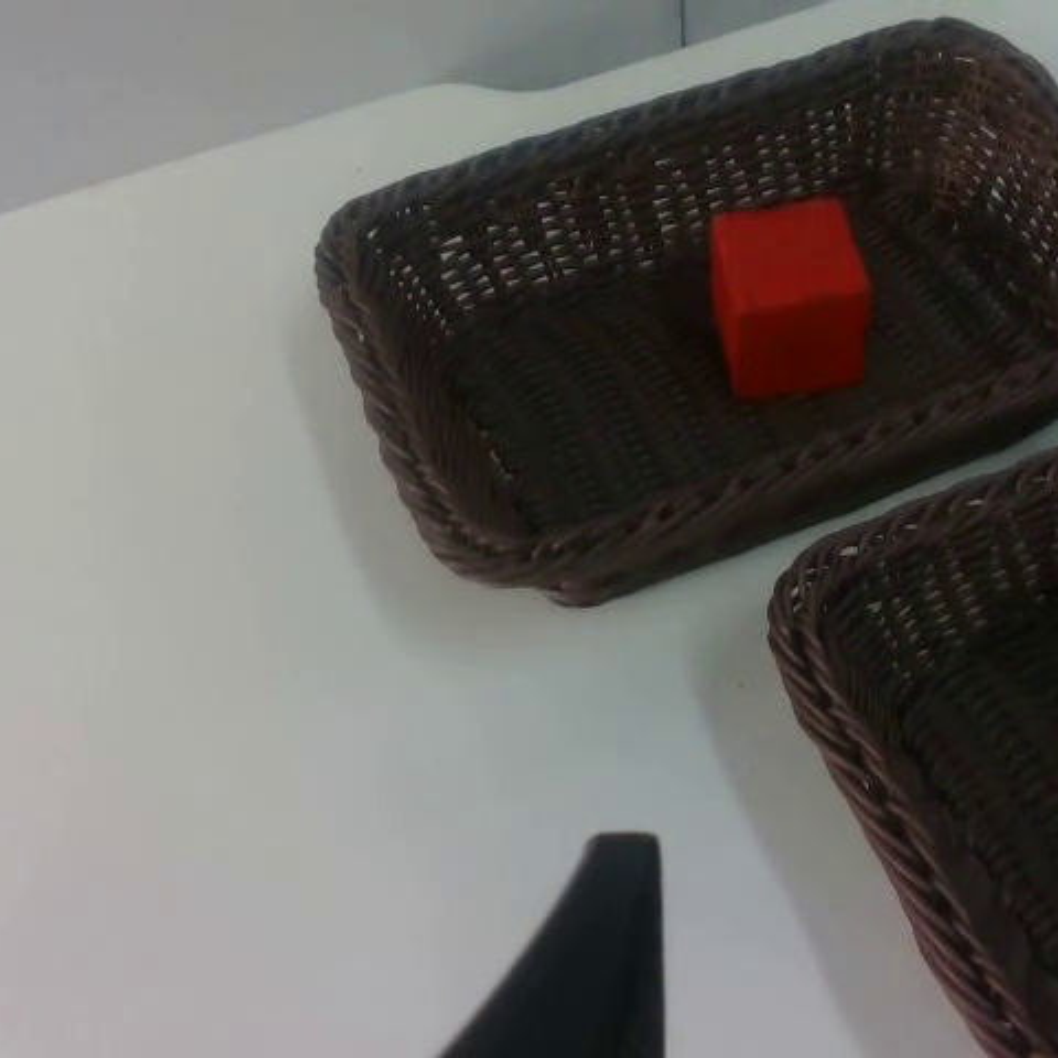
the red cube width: 5.7 centimeters
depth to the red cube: 47.3 centimeters
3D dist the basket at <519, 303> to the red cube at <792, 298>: 12.8 centimeters
